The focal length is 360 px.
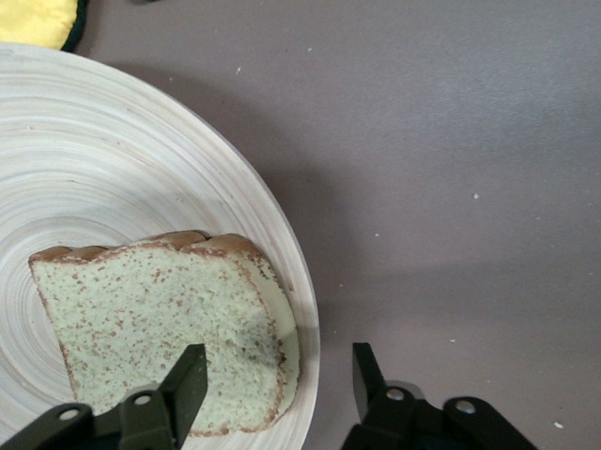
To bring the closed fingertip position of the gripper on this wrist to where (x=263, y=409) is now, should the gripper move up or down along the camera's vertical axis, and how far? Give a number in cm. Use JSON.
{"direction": "down", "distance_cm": 3.1}

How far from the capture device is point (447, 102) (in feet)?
0.628

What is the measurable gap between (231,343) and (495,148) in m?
0.170

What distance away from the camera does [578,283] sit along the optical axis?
20.3cm

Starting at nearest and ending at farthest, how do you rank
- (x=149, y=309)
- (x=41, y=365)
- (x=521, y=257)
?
(x=149, y=309) < (x=521, y=257) < (x=41, y=365)

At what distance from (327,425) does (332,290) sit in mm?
93

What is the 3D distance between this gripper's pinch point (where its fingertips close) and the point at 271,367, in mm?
13

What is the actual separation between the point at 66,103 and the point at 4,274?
0.410 feet

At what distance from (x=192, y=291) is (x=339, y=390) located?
0.392 ft

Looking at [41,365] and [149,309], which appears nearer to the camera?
[149,309]

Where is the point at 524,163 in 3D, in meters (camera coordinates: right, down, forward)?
(0.119, -0.034, 0.193)

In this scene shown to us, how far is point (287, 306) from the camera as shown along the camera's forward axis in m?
0.173

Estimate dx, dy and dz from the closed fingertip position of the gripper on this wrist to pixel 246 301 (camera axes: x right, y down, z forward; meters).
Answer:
(-0.015, -0.025, 0.004)

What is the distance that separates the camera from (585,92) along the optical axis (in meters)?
0.184

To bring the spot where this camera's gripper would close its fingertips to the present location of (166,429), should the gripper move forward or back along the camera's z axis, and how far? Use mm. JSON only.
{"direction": "back", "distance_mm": 72}

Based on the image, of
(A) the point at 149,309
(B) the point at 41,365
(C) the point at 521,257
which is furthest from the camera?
(B) the point at 41,365

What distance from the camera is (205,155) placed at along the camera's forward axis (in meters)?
0.170

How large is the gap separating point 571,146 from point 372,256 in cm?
11.9

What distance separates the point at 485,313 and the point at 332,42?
0.175m

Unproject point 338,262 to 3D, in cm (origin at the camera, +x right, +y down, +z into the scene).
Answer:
(2.1, 2.1, 21.4)

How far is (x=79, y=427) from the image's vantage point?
100mm

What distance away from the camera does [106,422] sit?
0.108 meters

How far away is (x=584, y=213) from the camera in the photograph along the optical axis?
0.641 ft

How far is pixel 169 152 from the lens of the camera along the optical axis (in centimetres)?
17.8

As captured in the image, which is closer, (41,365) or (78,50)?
(78,50)

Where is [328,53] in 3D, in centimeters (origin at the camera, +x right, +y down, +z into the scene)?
(1.4, -9.2, 19.2)
